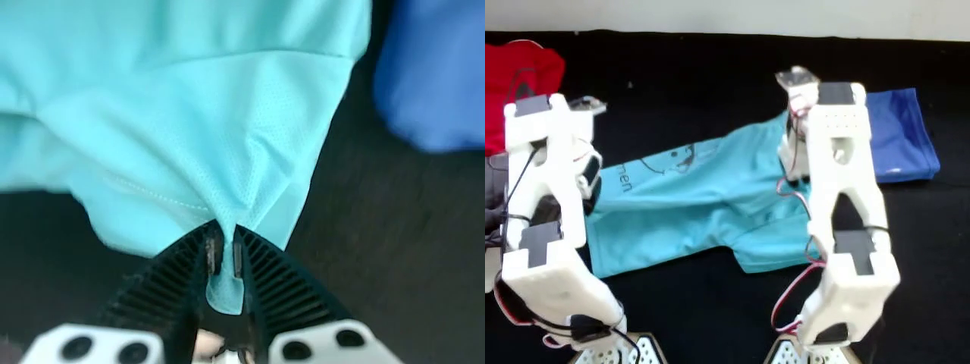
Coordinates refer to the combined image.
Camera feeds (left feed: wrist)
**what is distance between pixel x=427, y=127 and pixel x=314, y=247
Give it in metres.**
Just about 0.108 m.

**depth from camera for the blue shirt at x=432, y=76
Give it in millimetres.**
147 mm.

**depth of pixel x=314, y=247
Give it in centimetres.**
It's about 23.1 cm away.

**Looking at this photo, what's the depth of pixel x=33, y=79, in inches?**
Roughly 6.5 in from the viewpoint.

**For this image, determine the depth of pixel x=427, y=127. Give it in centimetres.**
Estimated at 15.5 cm.

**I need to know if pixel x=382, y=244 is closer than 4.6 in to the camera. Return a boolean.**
False

